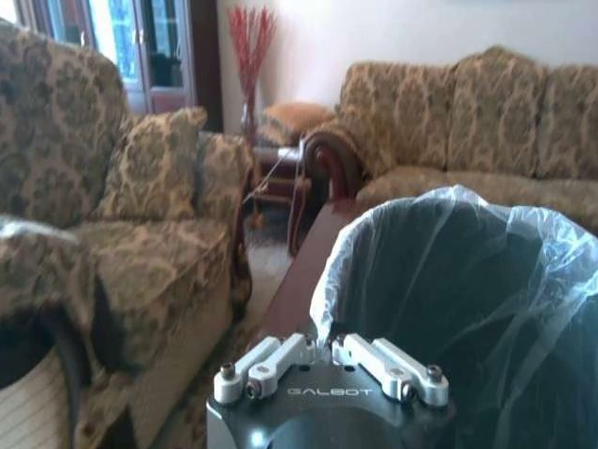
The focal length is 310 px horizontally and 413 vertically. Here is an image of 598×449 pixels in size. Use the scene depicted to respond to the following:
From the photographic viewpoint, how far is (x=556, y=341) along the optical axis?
0.233 m

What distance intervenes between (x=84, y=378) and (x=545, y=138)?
2.451 meters

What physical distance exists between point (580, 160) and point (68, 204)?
2.709 meters

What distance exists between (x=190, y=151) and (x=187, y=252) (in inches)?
16.34

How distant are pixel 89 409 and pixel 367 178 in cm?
149.0

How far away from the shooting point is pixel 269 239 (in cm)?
231.3

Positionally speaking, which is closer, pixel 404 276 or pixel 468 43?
pixel 404 276

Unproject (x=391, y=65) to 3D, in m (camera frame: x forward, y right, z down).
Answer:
(2.122, 0.639, -0.826)

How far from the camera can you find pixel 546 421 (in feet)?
0.795

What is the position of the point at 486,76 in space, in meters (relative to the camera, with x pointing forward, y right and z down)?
(1.967, 1.217, -0.721)

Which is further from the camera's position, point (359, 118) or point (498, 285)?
point (359, 118)

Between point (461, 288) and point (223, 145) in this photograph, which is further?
point (223, 145)

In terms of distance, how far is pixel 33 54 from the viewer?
1137 millimetres

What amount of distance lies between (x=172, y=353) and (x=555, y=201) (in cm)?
174.2

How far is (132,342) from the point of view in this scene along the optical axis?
2.821ft

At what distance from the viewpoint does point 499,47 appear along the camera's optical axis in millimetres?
2121

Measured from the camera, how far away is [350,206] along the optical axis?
4.104ft

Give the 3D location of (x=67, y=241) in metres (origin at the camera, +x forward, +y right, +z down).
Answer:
(0.678, -0.508, 0.028)

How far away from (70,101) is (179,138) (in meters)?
0.424

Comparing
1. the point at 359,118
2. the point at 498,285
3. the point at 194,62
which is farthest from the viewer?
the point at 194,62

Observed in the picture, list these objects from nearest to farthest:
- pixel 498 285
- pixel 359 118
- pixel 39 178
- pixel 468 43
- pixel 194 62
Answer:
pixel 498 285 < pixel 39 178 < pixel 359 118 < pixel 468 43 < pixel 194 62

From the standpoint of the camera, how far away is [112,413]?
740 mm

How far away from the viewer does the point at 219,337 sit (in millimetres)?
1327
